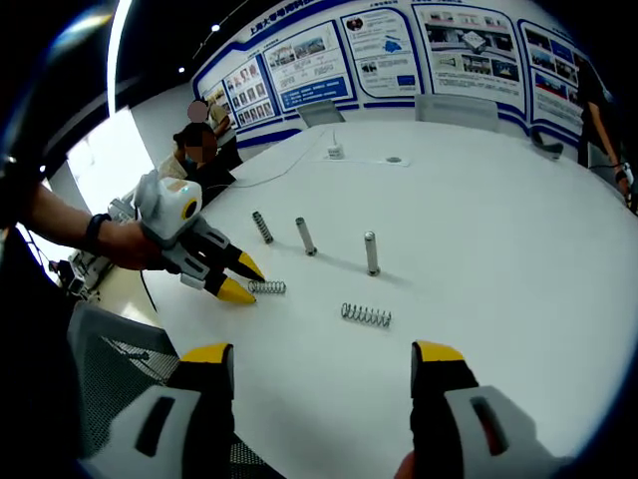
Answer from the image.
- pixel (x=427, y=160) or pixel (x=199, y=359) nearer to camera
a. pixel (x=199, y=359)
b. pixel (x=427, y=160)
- a.
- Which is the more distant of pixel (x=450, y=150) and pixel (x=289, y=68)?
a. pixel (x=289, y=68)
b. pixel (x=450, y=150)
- a.
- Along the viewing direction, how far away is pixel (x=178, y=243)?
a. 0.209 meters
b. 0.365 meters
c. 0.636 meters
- a.
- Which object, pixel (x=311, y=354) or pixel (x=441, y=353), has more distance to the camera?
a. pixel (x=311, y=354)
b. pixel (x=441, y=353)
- a.
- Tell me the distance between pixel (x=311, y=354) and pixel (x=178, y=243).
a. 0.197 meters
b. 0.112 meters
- a.
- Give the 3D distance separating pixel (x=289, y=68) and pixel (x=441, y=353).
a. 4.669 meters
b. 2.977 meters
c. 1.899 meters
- b.
